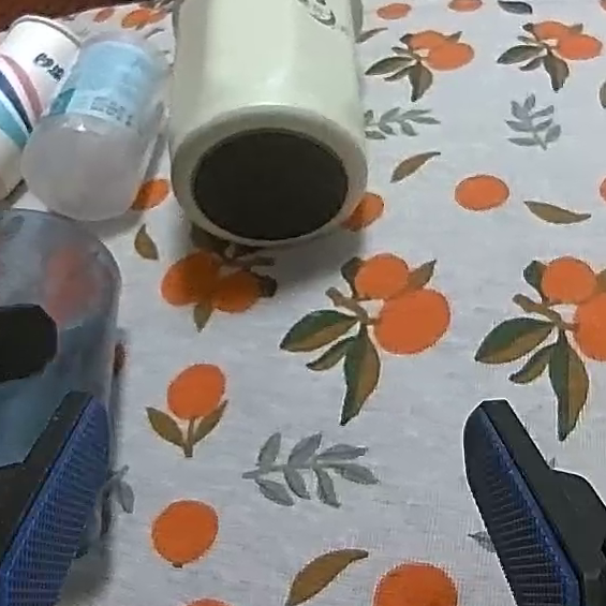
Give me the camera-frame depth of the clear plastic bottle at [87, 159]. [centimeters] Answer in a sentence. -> That's 27.1 cm.
